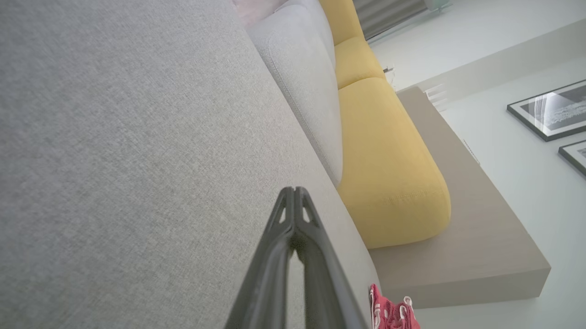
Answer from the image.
Seen from the camera, the point at x=355, y=86 lies at a depth of 152 cm.
The depth of the point at x=534, y=294 is 79 cm.
The distance from the camera to the point at x=244, y=59 exceeds that to the point at x=206, y=173 by 13 cm.
The camera sees the point at x=433, y=94 at a depth of 179 cm.
The camera's distance to the point at x=285, y=107 comes out to 43 cm.
The camera sees the point at x=382, y=223 at a depth of 83 cm.
